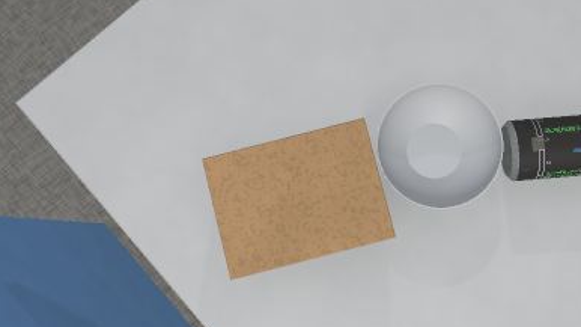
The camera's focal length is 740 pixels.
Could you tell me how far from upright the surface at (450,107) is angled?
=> 47 degrees
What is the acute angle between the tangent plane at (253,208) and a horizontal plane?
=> 0 degrees
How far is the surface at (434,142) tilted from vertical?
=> 90 degrees
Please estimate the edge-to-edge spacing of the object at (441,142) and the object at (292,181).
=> 5 mm
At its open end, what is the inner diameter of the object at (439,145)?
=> 106 mm
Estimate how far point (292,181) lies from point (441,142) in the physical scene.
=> 161 mm
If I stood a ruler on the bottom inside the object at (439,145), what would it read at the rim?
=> 39 mm
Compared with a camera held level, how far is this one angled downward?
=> 83 degrees
